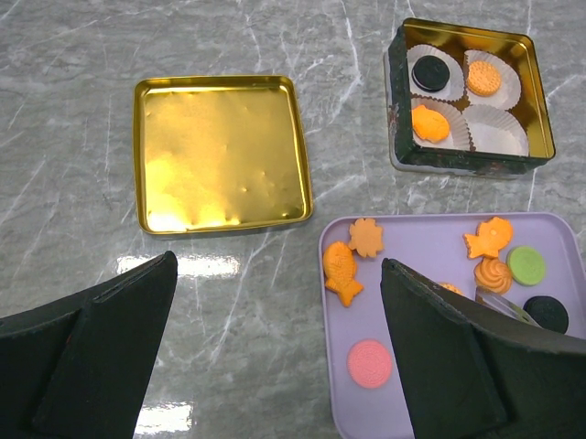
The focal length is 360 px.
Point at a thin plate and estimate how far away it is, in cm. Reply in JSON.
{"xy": [221, 155], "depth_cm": 38.5}
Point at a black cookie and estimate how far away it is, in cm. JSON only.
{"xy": [546, 310], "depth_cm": 37.8}
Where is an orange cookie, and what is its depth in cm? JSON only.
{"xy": [482, 81], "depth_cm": 44.8}
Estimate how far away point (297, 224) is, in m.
0.38
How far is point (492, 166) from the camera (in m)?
0.40
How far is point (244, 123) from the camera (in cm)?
39.9
